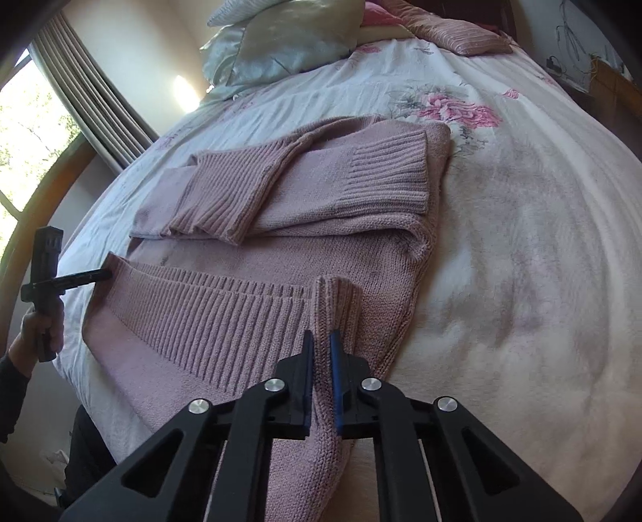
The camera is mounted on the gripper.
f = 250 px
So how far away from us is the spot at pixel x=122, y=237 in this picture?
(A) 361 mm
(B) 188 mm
(A) 361 mm
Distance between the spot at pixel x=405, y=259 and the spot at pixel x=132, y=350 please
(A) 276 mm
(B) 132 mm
(A) 276 mm
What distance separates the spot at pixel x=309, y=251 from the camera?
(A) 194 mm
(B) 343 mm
(A) 194 mm
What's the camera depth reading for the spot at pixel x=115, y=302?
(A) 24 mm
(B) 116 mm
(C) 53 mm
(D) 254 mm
(D) 254 mm
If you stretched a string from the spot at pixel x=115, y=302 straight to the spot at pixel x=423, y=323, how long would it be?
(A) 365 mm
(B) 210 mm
(A) 365 mm
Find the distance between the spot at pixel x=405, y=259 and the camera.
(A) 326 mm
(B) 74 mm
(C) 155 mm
(C) 155 mm
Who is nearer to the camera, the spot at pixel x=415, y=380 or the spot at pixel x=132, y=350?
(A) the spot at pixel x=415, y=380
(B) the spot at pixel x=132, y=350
(A) the spot at pixel x=415, y=380
